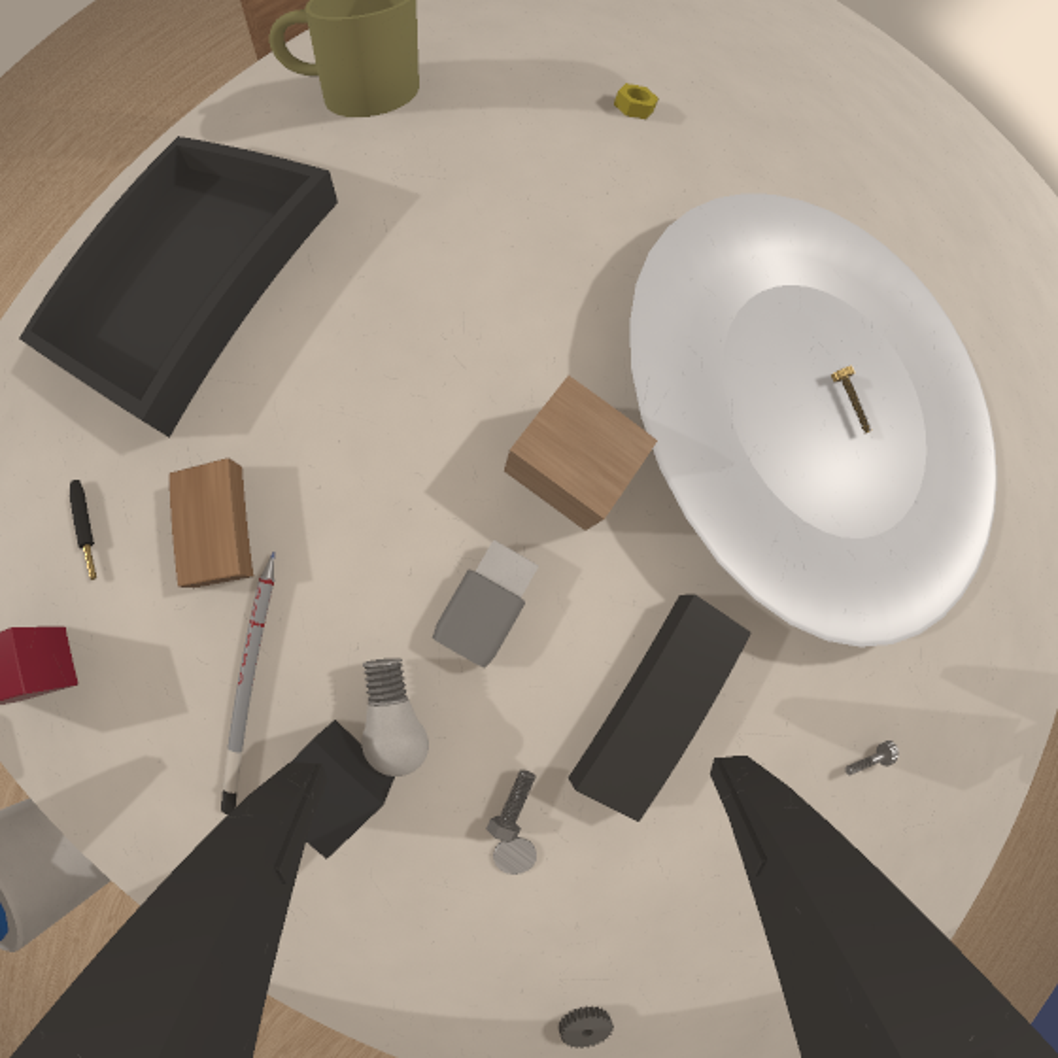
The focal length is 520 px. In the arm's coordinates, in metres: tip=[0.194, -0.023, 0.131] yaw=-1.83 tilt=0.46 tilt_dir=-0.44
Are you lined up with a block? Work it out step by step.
Block: pixel (660, 707)
Where the gripper would land: (495, 700)
Gap right in the picture ≈ 0.068 m
Gap up in the picture ≈ -0.004 m
Picture right, in the arm's axes = (cos(yaw), sin(yaw)) = (cos(-1.83), sin(-1.83)) = (-0.256, -0.967)
Picture up, in the arm's axes = (-sin(yaw), cos(yaw)) = (0.967, -0.256)
Move = gap right × picture right + gap up × picture up = 0.068 × (-0.256, -0.967) + (-0.004) × (0.967, -0.256) = (-0.021, -0.065) m
Target = tip + move = (0.194, -0.023) + (-0.021, -0.065) = (0.173, -0.088) m
Distance to move = √((-0.021)² + (-0.065)²) = 0.068 m
Lined up (within 0.02 m)? 0.068 ≥ 0.02, so no
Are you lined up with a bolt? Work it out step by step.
Bolt: pixel (512, 809)
Where the gripper would land: (495, 700)
Gap right in the picture ≈ 0.006 m
Gap up in the picture ≈ -0.047 m
Picture right, in the arm's axes = (cos(yaw), sin(yaw)) = (cos(-1.83), sin(-1.83)) = (-0.256, -0.967)
Picture up, in the arm's axes = (-sin(yaw), cos(yaw)) = (0.967, -0.256)
Move = gap right × picture right + gap up × picture up = 0.006 × (-0.256, -0.967) + (-0.047) × (0.967, -0.256) = (-0.047, 0.006) m
Target = tip + move = (0.194, -0.023) + (-0.047, 0.006) = (0.147, -0.017) m
Distance to move = √((-0.047)² + 0.006²) = 0.047 m
Lined up (within 0.02 m)? 0.047 ≥ 0.02, so no
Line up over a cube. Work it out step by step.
Cube: pixel (344, 788)
Where the gripper would land: (495, 700)
Gap right in the picture ≈ -0.059 m
Gap up in the picture ≈ -0.028 m
Picture right, in the arm's axes = (cos(yaw), sin(yaw)) = (cos(-1.83), sin(-1.83)) = (-0.256, -0.967)
Picture up, in the arm's axes = (-sin(yaw), cos(yaw)) = (0.967, -0.256)
Move = gap right × picture right + gap up × picture up = -0.059 × (-0.256, -0.967) + (-0.028) × (0.967, -0.256) = (-0.012, 0.064) m
Target = tip + move = (0.194, -0.023) + (-0.012, 0.064) = (0.182, 0.041) m
Distance to move = √((-0.012)² + 0.064²) = 0.065 m
Lined up already (within 0.02 m)? 0.065 ≥ 0.02, so no
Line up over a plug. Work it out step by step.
Plug: pixel (486, 605)
Where the gripper would land: (495, 700)
Gap right in the picture ≈ -0.003 m
Gap up in the picture ≈ 0.042 m
Picture right, in the arm's axes = (cos(yaw), sin(yaw)) = (cos(-1.83), sin(-1.83)) = (-0.256, -0.967)
Picture up, in the arm's axes = (-sin(yaw), cos(yaw)) = (0.967, -0.256)
Move = gap right × picture right + gap up × picture up = -0.003 × (-0.256, -0.967) + 0.042 × (0.967, -0.256) = (0.041, -0.008) m
Target = tip + move = (0.194, -0.023) + (0.041, -0.008) = (0.235, -0.031) m
Distance to move = √(0.041² + (-0.008)²) = 0.042 m
Lined up already (within 0.02 m)? 0.042 ≥ 0.02, so no
